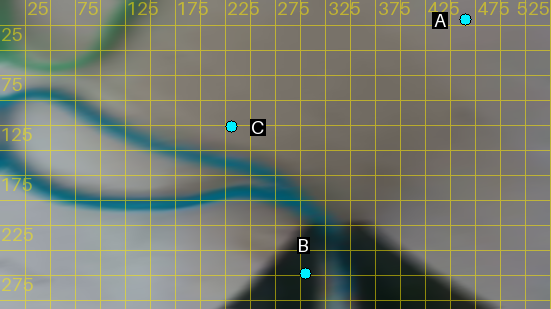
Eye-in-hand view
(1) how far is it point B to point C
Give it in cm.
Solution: The segment joining point B and point C has a length of 3.8 centimeters.
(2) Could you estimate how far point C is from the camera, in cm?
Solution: From the viewpoint of this photo, point C is 9.2 centimeters away.
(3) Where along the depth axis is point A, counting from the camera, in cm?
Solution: The z-distance from the camera to point A is 7.8 centimeters.
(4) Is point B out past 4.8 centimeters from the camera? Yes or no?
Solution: yes
